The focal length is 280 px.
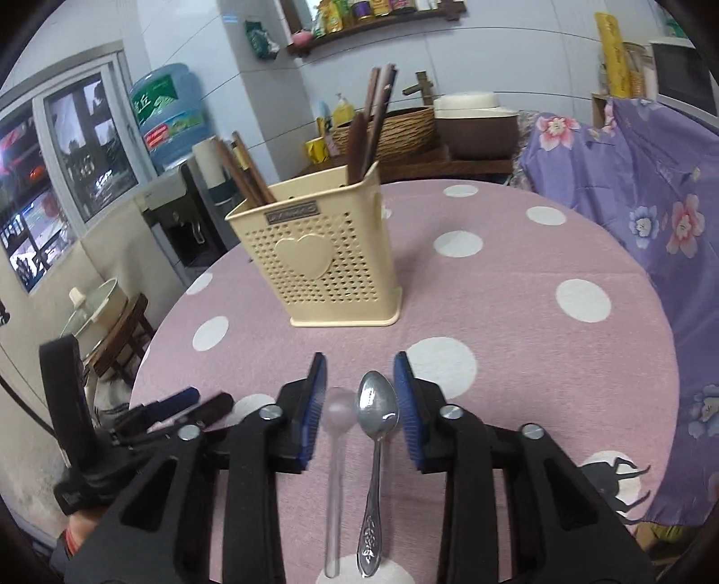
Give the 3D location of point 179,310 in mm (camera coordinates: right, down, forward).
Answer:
(-348, 40, 448)

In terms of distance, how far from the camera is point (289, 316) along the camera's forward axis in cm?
34.5

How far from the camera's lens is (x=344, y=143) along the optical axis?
78.2cm

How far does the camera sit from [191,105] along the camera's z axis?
69.0 cm

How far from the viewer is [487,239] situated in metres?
0.36

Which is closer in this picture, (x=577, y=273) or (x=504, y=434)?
(x=504, y=434)

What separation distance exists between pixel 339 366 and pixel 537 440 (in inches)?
8.61

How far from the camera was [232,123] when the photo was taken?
0.83m

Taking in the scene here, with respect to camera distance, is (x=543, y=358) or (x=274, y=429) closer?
(x=274, y=429)

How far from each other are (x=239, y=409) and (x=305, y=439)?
8.69 inches

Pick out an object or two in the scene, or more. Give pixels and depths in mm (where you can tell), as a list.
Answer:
- pink polka-dot table [517,351]: 218 mm
- pot [97,310]
- clear plastic spoon [336,449]
- cream perforated utensil holder [321,265]: 251 mm
- purple floral cloth [638,216]
- wicker basket [391,130]: 702 mm

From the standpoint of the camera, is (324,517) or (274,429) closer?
(274,429)

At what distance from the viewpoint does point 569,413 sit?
0.16 m

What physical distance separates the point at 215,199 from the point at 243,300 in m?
0.60

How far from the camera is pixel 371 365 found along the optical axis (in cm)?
25.6

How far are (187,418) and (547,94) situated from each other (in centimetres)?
136.0

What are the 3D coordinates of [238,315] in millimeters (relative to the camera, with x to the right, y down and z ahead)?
(-179, 38, 378)

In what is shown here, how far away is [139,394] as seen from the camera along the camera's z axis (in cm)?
29.6
